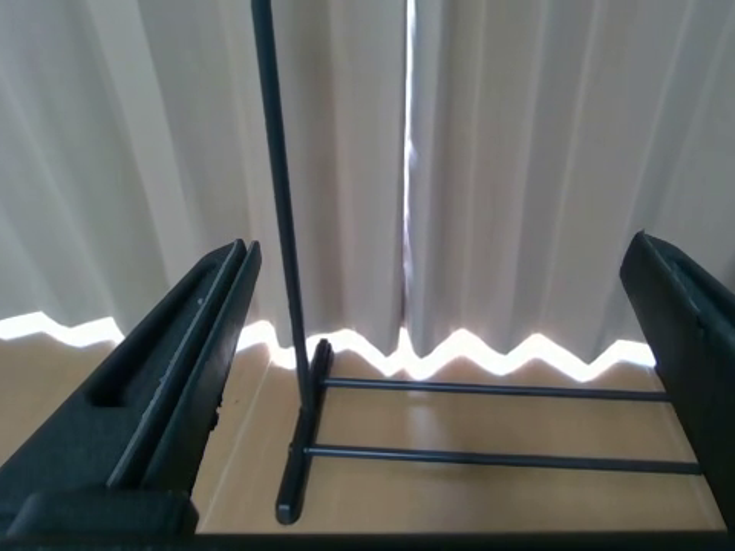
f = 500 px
1. Give me the depth of the spot at x=519, y=302. I need it in mm. Answer in a sentence.
The spot at x=519, y=302 sits about 997 mm away.
2. Report the depth value at the spot at x=297, y=469. I need it in mm. Answer in a sentence.
Its depth is about 886 mm.
3. How far do you reckon the spot at x=124, y=190 is from the spot at x=519, y=302 (mm)? Answer in a sentence.
They're about 822 mm apart.
4. From the camera, how far is the spot at x=124, y=190 (mm)? Tell me briefly.
1007 mm or so.
5. If you measured from the camera, how much farther would the spot at x=452, y=374 be than the spot at x=290, y=45 (mm)? Tell me briefly.
Close to 298 mm.
6. Guess how far the spot at x=389, y=387 is from the lens. I need it in mm. Answer in a sentence.
That's 1051 mm.
7. how far is the spot at x=290, y=45 from the spot at x=156, y=265 in real life
I need it in mm. Tell me briefly.
Close to 588 mm.
8. Are the camera and the spot at x=156, y=265 separated by more than 3000 mm? Yes or no?
no
